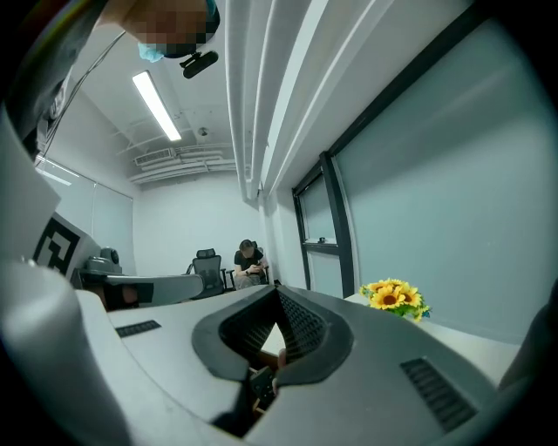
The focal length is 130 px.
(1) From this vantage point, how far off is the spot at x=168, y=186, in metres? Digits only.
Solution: 2.61
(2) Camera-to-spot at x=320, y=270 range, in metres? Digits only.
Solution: 1.64
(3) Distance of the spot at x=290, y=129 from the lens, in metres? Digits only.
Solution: 1.05
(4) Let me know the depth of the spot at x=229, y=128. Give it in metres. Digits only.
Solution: 2.17
